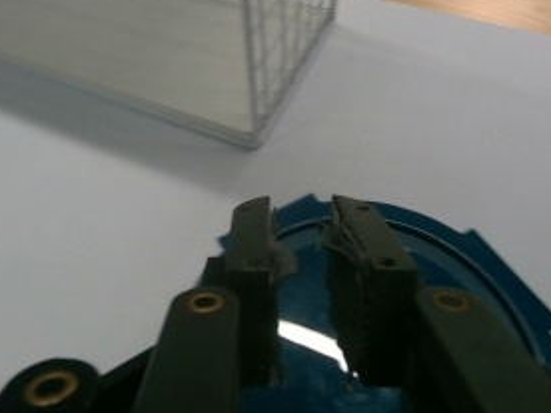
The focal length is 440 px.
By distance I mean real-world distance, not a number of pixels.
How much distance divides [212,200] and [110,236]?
69mm

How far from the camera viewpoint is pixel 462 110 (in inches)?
12.87

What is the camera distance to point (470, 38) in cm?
37.2

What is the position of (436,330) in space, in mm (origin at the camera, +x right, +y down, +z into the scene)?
(24, 19, 66)

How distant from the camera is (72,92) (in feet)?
1.120

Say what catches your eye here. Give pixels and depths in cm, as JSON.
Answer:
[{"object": "lid", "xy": [466, 260], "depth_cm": 18.4}]

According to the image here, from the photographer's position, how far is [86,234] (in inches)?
10.85

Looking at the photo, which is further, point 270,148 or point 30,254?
point 270,148

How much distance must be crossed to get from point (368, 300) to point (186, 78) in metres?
0.294

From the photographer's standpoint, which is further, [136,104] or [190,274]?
[136,104]

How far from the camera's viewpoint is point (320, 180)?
0.965 feet

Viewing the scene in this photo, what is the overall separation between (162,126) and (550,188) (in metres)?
0.271

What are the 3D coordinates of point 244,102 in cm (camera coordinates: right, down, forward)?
(-2.3, -7.6, 31.9)

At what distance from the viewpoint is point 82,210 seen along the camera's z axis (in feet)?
0.933

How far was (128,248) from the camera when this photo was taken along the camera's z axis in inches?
10.61

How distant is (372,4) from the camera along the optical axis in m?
0.398

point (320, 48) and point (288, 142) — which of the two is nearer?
point (288, 142)

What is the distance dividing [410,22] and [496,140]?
140 mm
